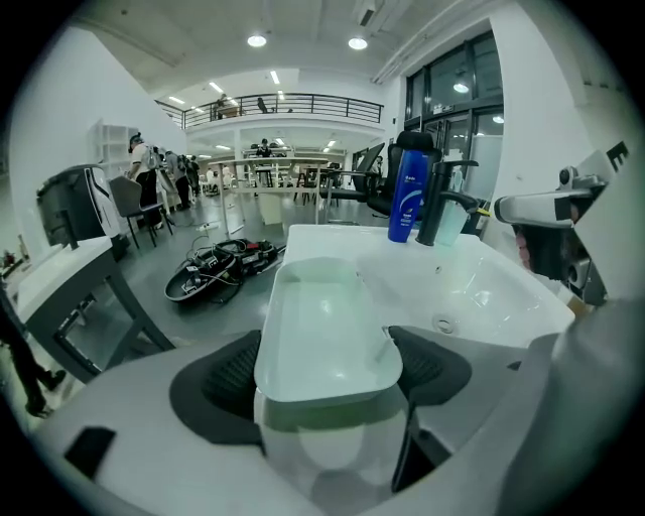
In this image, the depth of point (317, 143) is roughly 530.7 centimetres.
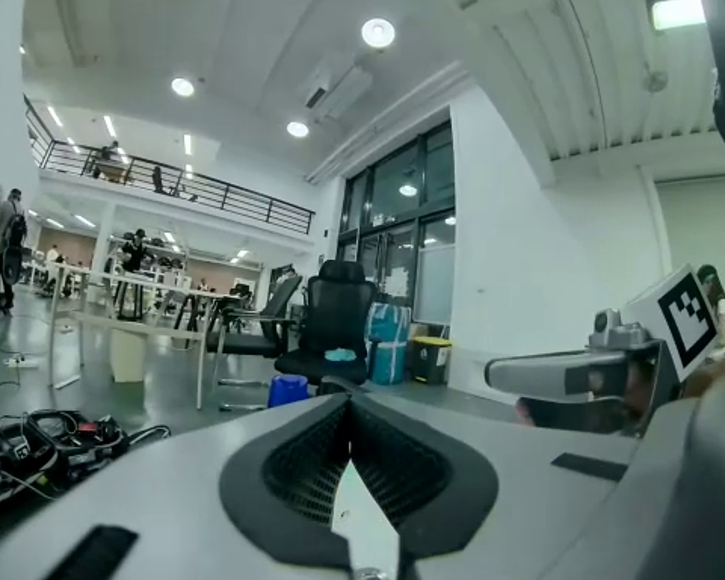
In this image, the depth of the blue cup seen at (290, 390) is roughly 28.4 centimetres.
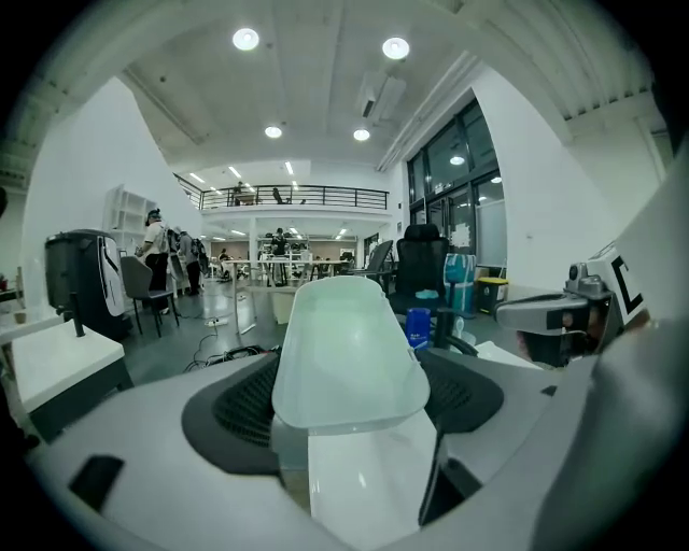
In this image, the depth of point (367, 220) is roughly 570.1 centimetres.
